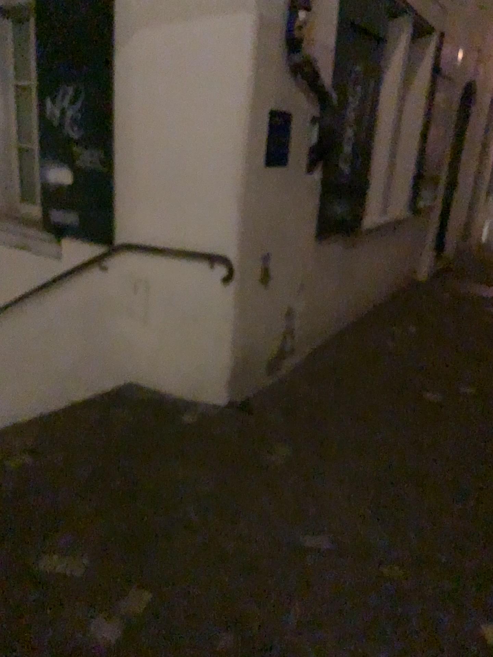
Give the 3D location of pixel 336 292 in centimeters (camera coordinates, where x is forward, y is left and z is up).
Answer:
(431, -71, 22)

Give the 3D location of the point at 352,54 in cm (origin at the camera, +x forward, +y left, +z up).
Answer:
(344, -66, 166)

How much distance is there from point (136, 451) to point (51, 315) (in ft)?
5.12

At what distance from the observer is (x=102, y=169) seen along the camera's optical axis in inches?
126

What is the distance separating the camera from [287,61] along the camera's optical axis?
2.80m

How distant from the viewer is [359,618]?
5.82 ft

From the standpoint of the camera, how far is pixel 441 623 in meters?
1.79

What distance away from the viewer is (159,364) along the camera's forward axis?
10.9 ft

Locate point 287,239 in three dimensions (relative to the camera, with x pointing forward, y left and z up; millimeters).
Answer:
(3299, -250, 491)

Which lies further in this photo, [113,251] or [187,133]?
[113,251]

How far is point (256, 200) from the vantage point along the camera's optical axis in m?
2.91

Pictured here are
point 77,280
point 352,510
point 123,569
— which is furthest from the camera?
point 77,280

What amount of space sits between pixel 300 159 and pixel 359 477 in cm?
179

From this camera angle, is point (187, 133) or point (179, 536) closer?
point (179, 536)

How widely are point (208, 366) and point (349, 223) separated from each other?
1600 mm

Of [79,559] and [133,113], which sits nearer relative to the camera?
[79,559]

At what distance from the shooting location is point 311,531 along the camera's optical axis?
85.7 inches

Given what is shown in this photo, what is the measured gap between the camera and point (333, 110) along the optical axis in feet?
11.3

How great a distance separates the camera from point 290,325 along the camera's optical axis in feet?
11.8

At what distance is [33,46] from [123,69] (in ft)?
2.57

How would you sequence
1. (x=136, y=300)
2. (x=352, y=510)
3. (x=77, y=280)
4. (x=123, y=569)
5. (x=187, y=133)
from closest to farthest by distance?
(x=123, y=569), (x=352, y=510), (x=187, y=133), (x=136, y=300), (x=77, y=280)

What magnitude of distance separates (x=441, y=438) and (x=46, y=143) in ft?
9.58

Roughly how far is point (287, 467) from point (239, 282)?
99 centimetres
